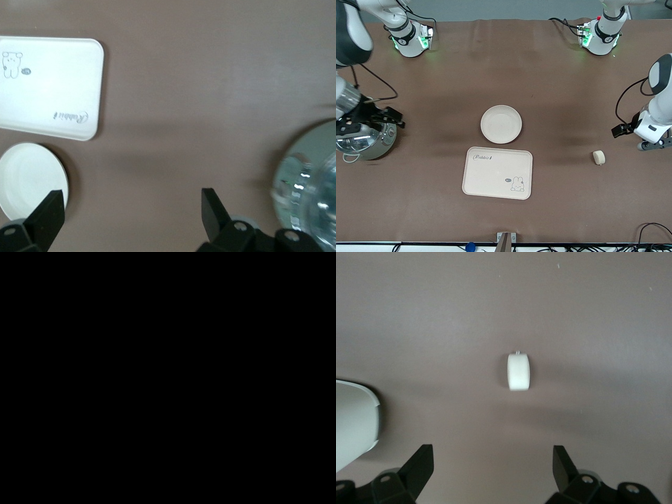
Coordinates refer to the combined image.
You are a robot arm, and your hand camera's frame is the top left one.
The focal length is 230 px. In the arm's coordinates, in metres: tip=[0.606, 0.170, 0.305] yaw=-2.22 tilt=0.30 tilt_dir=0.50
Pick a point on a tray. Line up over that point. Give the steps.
Tray: pixel (44, 86)
Going straight down, the gripper lands at: (184, 139)
Gap right in the picture ≈ -0.317 m
Gap up in the picture ≈ 0.115 m
Picture right, in the arm's axes = (cos(yaw), sin(yaw)) = (cos(-2.22), sin(-2.22)) = (-0.605, -0.797)
Picture up, in the arm's axes = (-sin(yaw), cos(yaw)) = (0.797, -0.605)
Move = gap right * picture right + gap up * picture up = -0.317 * (-0.605, -0.797) + 0.115 * (0.797, -0.605) = (0.283, 0.183) m
Target = tip + move = (0.606, 0.170) + (0.283, 0.183) = (0.889, 0.353) m
Length of the move = sqrt(0.283^2 + 0.183^2) = 0.337 m
Lined up before the move (within 0.02 m)? 0.337 >= 0.02, so no
